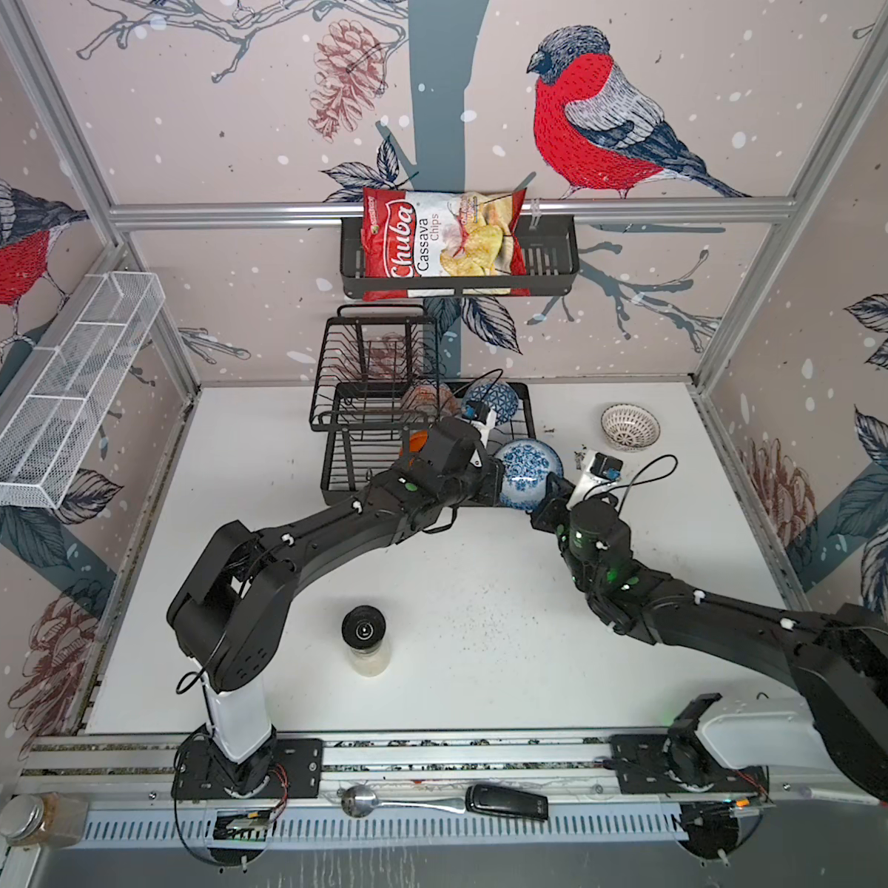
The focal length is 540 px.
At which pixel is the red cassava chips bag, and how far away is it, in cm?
(473, 257), 90.6 cm
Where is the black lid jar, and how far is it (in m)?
(363, 627), 0.761 m
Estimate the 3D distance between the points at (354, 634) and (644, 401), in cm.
84.7
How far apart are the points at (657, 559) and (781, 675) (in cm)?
48.1
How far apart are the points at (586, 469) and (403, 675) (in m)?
0.42
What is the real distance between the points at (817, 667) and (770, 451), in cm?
73.9
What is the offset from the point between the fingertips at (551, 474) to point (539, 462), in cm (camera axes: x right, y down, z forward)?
-1.7, -1.9, 1.4
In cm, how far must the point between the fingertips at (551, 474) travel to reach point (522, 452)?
5.8
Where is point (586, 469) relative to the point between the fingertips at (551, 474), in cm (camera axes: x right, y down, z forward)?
2.3, -1.7, -10.5
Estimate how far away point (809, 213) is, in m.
0.95
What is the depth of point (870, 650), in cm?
47.1
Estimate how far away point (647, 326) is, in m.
1.20
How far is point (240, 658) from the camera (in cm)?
47.0
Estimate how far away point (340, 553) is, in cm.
55.9
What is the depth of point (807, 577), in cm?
95.8
